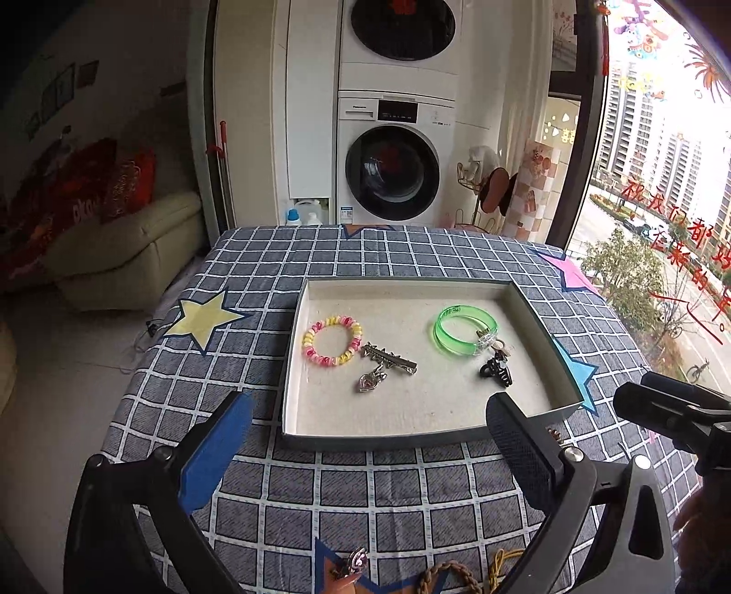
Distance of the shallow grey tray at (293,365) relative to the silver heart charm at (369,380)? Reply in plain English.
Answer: Approximately 0.075 m.
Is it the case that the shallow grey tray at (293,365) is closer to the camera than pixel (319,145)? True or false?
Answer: true
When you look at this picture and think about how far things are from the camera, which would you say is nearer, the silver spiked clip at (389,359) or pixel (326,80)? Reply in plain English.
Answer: That's the silver spiked clip at (389,359).
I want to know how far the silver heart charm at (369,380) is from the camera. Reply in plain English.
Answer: I'd say 0.270 m.
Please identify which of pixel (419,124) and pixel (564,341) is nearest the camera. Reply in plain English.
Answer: Pretty sure it's pixel (564,341).
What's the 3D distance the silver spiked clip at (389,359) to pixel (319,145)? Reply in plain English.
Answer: It's about 1.354 m.
